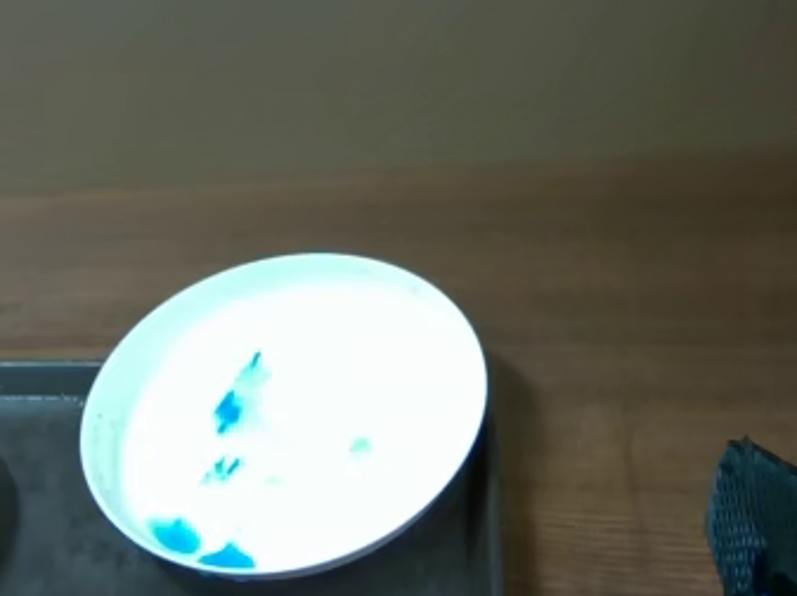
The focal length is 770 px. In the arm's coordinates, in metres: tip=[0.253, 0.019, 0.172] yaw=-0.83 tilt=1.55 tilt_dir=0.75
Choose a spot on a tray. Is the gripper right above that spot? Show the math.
Tray: at (483, 561)
Spot straight below the gripper: below the image
Offset right in the image: about 0.031 m
Offset up in the image: about 0.125 m
Image right, in the arm's axes = (cos(yaw), sin(yaw)) = (cos(-0.83), sin(-0.83)) = (0.675, -0.738)
Image up, in the arm's axes = (-sin(yaw), cos(yaw)) = (0.738, 0.675)
Move = offset right * image right + offset up * image up = 0.031 * (0.675, -0.738) + 0.125 * (0.738, 0.675) = (0.113, 0.061) m
New position = tip + move = (0.253, 0.019) + (0.113, 0.061) = (0.366, 0.080) m
Length of the move = sqrt(0.113^2 + 0.061^2) = 0.128 m
Lined up (within 0.02 m)? 0.128 >= 0.02, so no
